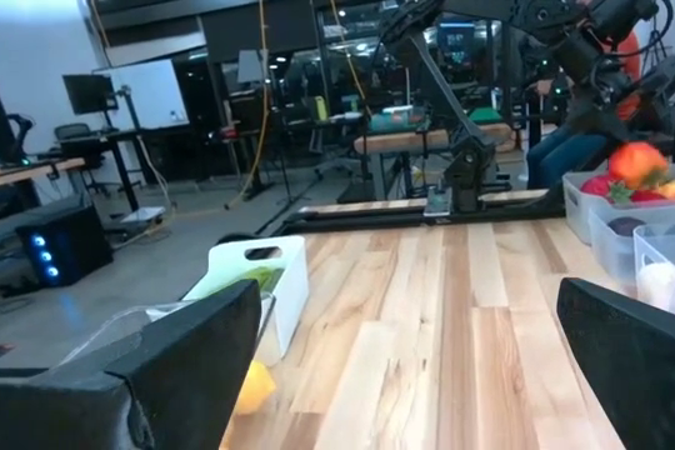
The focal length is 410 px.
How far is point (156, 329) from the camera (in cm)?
7.6
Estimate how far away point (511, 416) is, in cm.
33.4
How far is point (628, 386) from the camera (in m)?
0.082
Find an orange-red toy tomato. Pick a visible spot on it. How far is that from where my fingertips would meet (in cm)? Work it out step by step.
Where the fingertips would meet: at (410, 300), depth ≈ 11.0 cm
Orange-red toy tomato: at (639, 164), depth ≈ 57.8 cm
Ahead = object depth − fingertip depth = 57.8 − 11.0 = 46.8 cm
Right of the fingertips ≈ 37.4 cm
Down from the fingertips ≈ -11.3 cm
Distance = √(ahead² + right² + down²) = √(46.8² + 37.4² + (-11.3)²) = 61.0 cm
